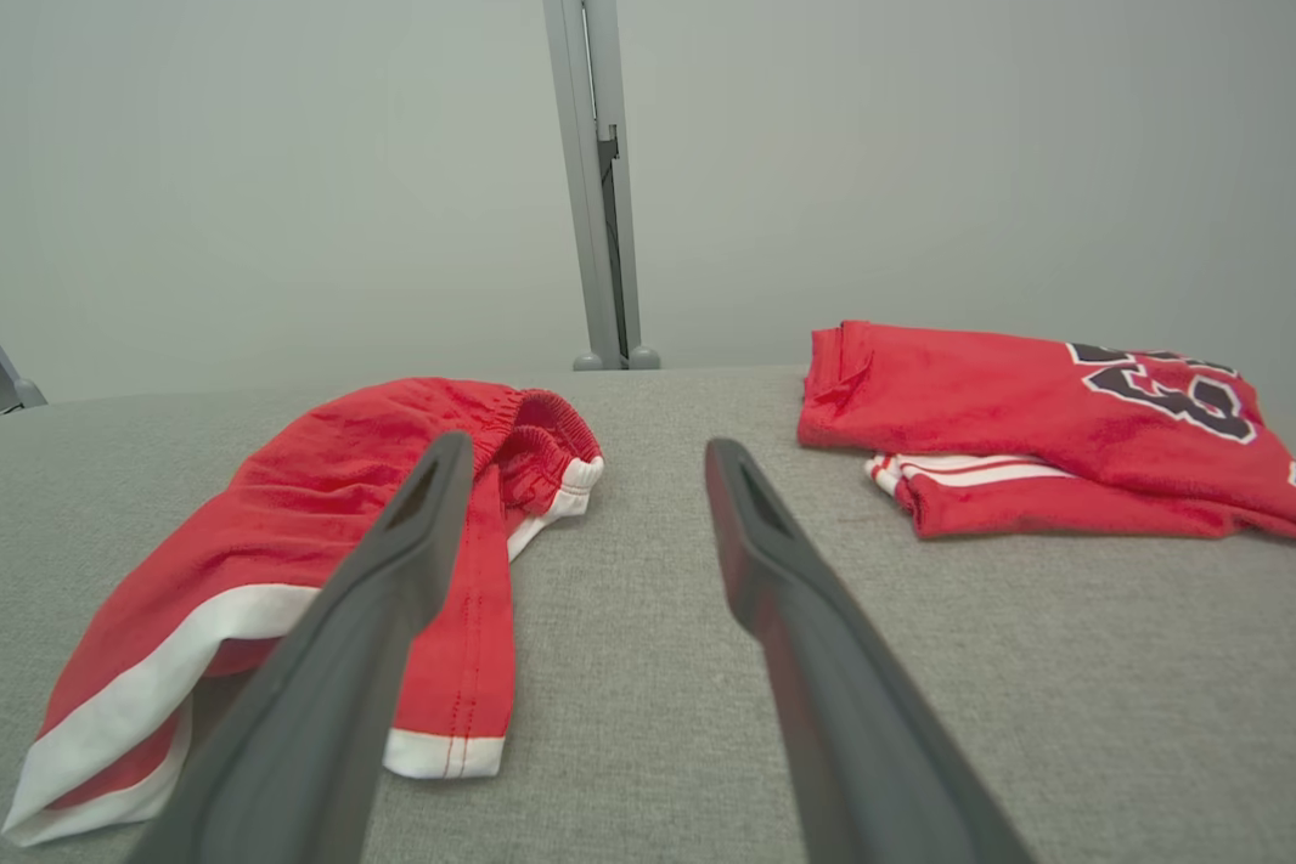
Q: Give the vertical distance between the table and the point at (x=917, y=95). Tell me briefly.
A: Relative to the table, the height of the point at (x=917, y=95) is 122 millimetres.
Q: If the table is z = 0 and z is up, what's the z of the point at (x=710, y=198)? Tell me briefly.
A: Relative to the table, the height of the point at (x=710, y=198) is 41 millimetres.
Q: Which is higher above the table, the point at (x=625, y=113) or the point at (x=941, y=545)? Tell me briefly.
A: The one that's higher is the point at (x=625, y=113).
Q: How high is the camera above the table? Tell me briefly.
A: The camera is 198 millimetres above the table.
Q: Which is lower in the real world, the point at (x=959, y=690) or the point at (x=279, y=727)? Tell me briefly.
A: The one that's lower is the point at (x=959, y=690).
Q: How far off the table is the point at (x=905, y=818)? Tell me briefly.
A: Relative to the table, the height of the point at (x=905, y=818) is 136 millimetres.
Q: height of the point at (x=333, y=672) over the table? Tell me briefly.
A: Relative to the table, the height of the point at (x=333, y=672) is 145 millimetres.
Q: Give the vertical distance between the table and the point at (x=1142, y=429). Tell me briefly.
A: Relative to the table, the height of the point at (x=1142, y=429) is 21 millimetres.
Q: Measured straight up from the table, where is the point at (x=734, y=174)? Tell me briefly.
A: Measured up from the table, the point at (x=734, y=174) is at 63 millimetres.
